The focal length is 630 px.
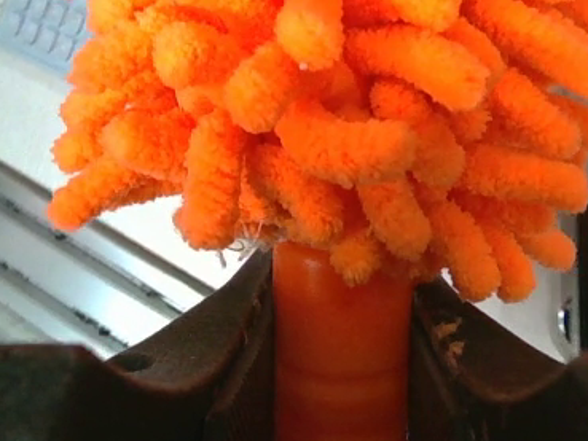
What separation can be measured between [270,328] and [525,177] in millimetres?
47

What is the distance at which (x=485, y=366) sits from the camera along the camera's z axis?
0.259 ft

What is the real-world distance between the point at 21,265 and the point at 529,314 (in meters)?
0.249

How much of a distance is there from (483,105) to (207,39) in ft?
0.136

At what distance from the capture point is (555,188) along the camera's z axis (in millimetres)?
96

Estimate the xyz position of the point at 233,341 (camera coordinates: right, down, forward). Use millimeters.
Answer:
(-8, 17, 90)

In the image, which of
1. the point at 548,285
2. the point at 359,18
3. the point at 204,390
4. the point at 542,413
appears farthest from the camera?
the point at 548,285

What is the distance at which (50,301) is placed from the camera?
0.332 metres

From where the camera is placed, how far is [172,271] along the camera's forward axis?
12.11 inches

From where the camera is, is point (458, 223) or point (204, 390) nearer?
point (204, 390)

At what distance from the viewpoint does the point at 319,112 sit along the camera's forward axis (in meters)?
0.085

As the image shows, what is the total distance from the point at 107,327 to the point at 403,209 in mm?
261

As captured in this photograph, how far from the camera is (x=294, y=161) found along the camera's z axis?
0.086 metres

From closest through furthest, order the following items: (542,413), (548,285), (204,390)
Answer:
1. (542,413)
2. (204,390)
3. (548,285)

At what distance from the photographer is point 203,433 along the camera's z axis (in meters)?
0.059

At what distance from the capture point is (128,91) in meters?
0.095

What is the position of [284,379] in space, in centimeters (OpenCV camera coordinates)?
(-0.1, 2.7, 10.9)

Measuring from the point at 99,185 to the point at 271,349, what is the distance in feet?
0.122

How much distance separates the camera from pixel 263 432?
0.097 meters

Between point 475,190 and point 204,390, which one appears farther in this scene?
point 475,190

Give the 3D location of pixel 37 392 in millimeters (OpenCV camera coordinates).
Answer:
(-14, 9, 36)

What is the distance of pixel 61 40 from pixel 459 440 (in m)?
0.289
